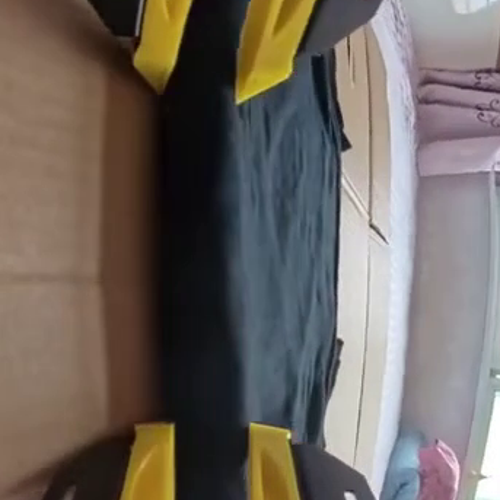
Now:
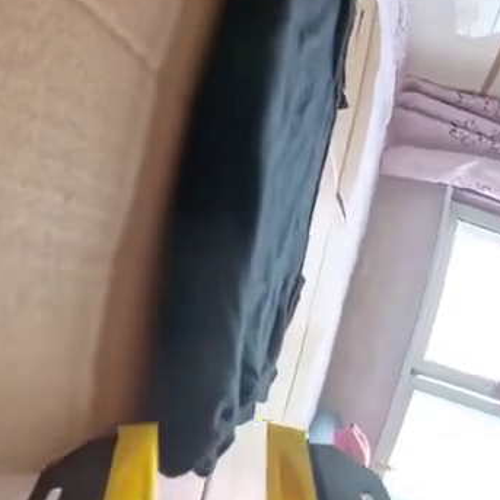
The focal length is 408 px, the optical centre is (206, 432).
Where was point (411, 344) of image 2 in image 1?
[485, 345]
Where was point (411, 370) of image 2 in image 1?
[490, 372]
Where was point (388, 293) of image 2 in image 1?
[452, 296]
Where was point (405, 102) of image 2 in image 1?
[426, 97]
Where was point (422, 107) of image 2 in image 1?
[443, 97]
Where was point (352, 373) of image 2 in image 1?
[429, 385]
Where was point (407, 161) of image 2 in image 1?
[443, 156]
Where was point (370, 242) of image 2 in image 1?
[424, 247]
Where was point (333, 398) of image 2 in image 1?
[414, 417]
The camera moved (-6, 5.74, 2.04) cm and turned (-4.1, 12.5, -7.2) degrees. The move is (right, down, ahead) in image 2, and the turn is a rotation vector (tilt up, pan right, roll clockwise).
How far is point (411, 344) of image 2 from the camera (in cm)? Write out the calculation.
In image 1: (485, 345)
Lens distortion: too large to triangulate
Estimated depth ≈ 272.5 cm
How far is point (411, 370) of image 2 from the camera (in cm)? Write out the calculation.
In image 1: (490, 372)
Lens distortion: too large to triangulate
Estimated depth ≈ 290.1 cm
